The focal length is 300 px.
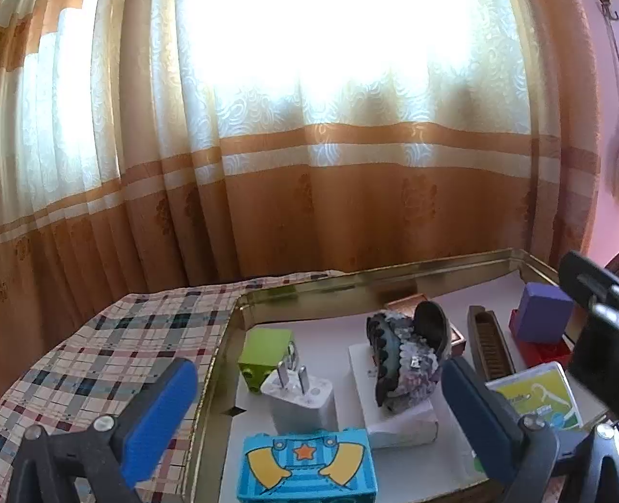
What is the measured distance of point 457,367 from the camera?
0.088 m

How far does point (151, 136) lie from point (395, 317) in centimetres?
57.1

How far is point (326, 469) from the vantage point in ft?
0.352

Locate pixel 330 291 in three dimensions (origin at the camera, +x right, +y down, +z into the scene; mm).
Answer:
(19, 36, 264)

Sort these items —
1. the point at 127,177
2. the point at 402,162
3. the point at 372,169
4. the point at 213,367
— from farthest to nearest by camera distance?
1. the point at 127,177
2. the point at 372,169
3. the point at 402,162
4. the point at 213,367

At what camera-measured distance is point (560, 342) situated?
152mm

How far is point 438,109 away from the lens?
0.375 meters

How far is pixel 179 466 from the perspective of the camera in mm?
146

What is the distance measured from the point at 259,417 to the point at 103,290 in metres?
0.840

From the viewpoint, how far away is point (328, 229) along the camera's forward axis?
47.5 cm

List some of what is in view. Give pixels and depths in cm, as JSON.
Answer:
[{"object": "brown comb", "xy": [488, 348], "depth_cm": 18.1}, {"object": "shallow golden tin tray", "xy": [278, 294], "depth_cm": 26.1}, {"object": "white box", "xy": [400, 410], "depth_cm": 13.9}, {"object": "red block", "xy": [542, 353], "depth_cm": 15.1}, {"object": "white charger", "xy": [302, 401], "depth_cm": 13.4}, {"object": "yellow-green floss pack", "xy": [539, 395], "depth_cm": 11.1}]

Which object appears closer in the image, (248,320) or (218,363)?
(218,363)

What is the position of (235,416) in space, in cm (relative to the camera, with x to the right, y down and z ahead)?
(-5.3, 11.4, 17.9)

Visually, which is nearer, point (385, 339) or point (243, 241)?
point (385, 339)

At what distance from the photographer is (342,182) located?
1.473ft

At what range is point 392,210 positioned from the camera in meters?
0.465

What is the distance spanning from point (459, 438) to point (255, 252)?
458 mm

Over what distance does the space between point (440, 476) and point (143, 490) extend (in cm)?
18.8
